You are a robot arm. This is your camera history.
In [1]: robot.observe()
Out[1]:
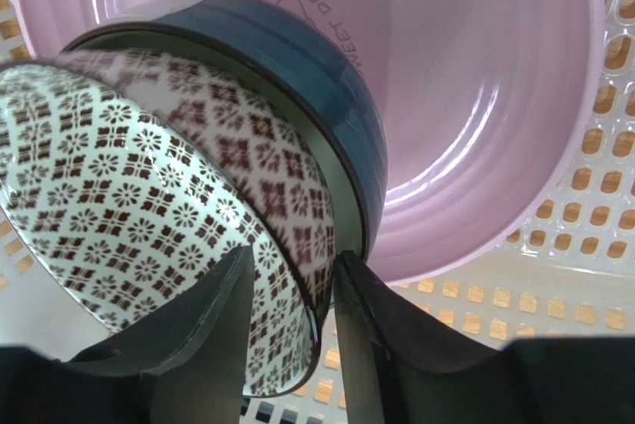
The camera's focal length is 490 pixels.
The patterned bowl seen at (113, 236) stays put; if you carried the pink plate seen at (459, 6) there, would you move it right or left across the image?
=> Left.
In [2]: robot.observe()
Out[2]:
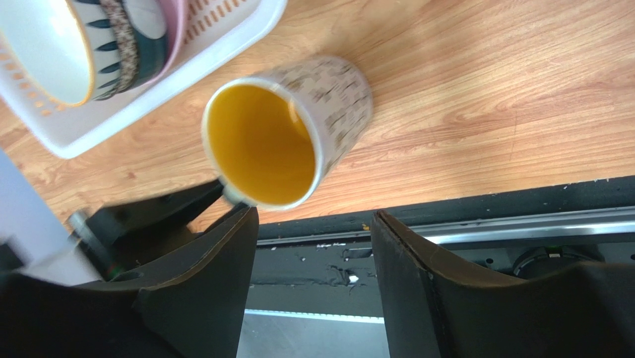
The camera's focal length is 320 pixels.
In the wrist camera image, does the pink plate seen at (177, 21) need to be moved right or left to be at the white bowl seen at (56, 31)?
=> Left.
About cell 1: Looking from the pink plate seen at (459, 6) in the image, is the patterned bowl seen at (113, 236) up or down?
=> Down.
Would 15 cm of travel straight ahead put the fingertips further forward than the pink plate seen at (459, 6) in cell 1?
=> Yes.
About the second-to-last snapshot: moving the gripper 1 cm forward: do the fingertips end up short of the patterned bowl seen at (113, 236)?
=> Yes.
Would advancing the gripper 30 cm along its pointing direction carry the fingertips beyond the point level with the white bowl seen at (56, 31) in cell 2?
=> Yes.
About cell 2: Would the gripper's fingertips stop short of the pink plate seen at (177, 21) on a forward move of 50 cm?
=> No.
